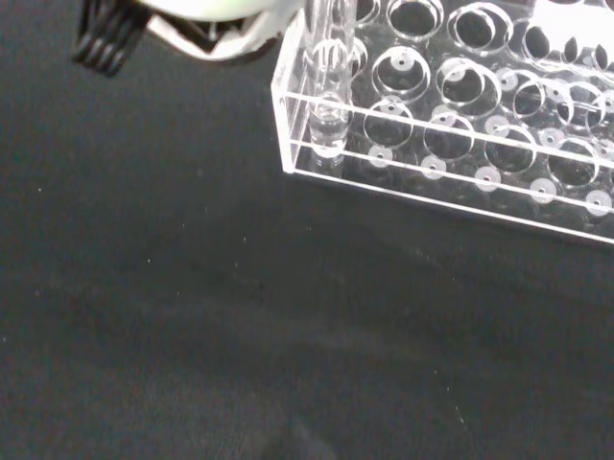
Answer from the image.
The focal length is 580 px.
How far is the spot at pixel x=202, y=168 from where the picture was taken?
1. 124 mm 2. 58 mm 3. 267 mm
3
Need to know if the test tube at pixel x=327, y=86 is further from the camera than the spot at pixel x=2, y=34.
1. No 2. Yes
1
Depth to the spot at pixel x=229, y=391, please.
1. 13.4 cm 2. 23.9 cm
2
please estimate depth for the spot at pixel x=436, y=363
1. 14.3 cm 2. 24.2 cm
2
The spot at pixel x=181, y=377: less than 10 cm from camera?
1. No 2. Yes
1
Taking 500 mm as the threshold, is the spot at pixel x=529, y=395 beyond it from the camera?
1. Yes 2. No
2
